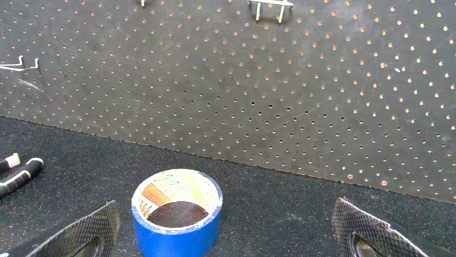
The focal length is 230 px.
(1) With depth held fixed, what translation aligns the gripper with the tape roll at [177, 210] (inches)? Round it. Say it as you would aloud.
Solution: two inches to the left, six inches down
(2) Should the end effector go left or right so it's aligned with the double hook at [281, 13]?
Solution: right
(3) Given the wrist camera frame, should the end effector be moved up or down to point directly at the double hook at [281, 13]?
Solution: up
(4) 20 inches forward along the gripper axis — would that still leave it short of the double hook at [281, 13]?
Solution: nope
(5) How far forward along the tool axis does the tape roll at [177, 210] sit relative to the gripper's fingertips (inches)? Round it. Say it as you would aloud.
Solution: five inches
